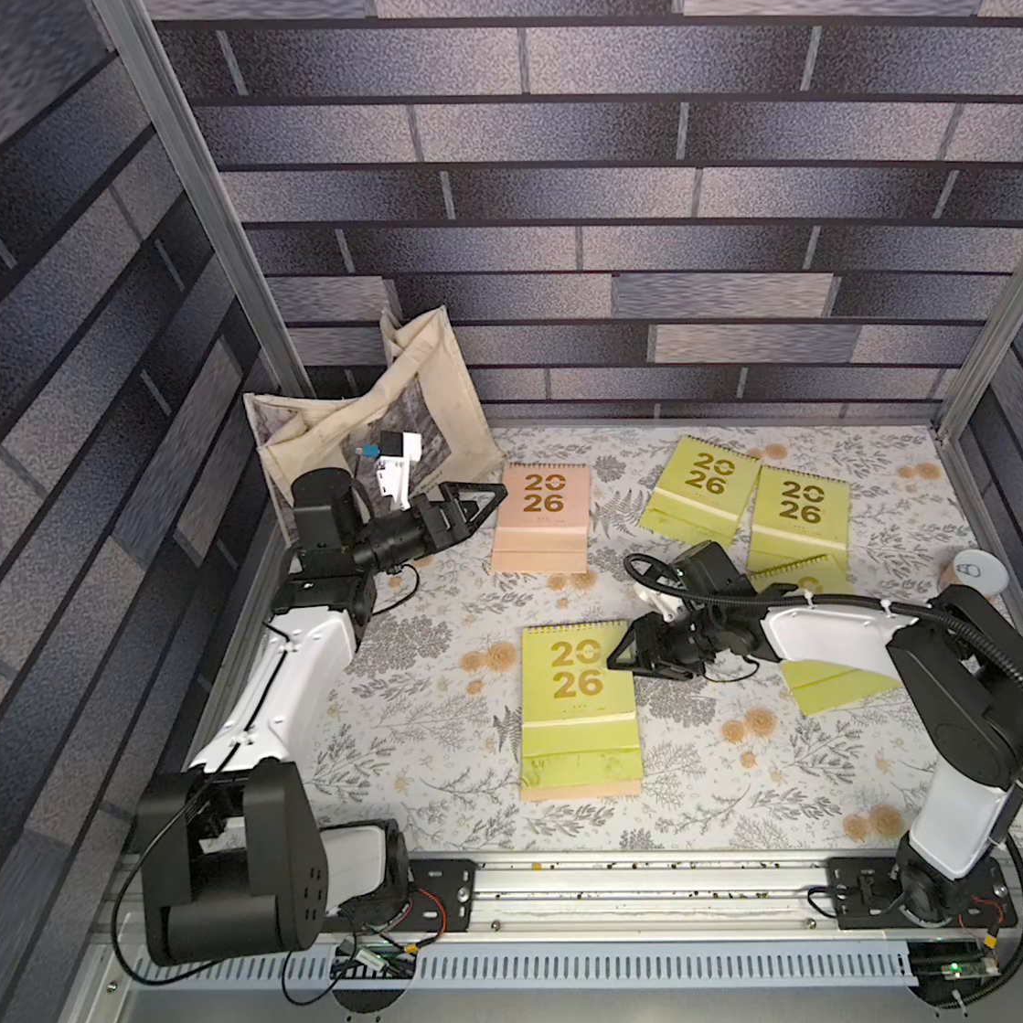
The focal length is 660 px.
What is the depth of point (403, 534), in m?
0.713
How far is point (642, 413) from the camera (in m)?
1.276
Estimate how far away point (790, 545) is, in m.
1.073
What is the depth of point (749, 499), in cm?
111.9
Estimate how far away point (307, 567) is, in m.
0.647
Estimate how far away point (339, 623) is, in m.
0.581
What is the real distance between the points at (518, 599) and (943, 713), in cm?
63.5
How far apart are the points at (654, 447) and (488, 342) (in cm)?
34.7
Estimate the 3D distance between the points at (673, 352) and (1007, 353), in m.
0.557
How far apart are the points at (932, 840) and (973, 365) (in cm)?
81.4
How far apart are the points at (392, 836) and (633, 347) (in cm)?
80.9
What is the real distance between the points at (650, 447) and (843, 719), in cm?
54.9
